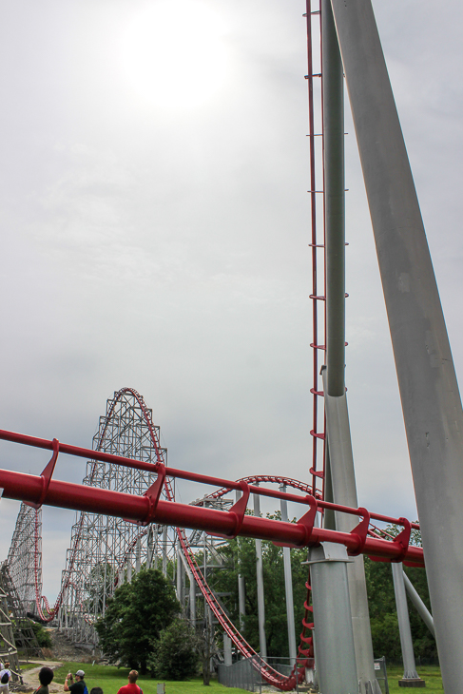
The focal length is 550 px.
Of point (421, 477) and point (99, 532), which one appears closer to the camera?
point (421, 477)

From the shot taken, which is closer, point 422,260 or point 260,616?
point 422,260

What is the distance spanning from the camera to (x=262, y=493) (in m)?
5.81

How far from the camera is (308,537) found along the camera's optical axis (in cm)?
587

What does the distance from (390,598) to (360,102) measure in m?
36.9

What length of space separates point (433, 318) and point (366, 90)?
1.85 m

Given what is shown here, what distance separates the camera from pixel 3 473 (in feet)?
15.5

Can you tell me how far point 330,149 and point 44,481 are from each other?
6.10 m

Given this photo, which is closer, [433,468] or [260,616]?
[433,468]

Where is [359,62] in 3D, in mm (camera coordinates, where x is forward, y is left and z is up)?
(4294, -993, 2202)

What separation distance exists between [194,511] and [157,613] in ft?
76.0

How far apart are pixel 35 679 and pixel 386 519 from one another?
58.2 ft

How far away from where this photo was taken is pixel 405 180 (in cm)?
398

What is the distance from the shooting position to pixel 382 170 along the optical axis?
13.1 feet

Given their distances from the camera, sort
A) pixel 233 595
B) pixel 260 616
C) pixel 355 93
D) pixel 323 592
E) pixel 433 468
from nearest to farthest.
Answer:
pixel 433 468
pixel 355 93
pixel 323 592
pixel 260 616
pixel 233 595

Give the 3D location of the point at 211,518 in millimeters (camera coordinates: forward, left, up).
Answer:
(5605, 202, -1734)

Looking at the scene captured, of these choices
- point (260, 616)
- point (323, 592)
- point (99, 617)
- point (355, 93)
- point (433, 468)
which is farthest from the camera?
point (99, 617)

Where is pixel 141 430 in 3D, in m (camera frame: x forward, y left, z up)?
(29.01, 4.72, -4.35)

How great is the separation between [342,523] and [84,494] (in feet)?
20.0

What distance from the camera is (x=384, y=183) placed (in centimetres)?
397

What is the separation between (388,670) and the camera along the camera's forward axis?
28803mm

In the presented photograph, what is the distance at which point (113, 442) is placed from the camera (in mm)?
28979

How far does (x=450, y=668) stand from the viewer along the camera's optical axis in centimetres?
325
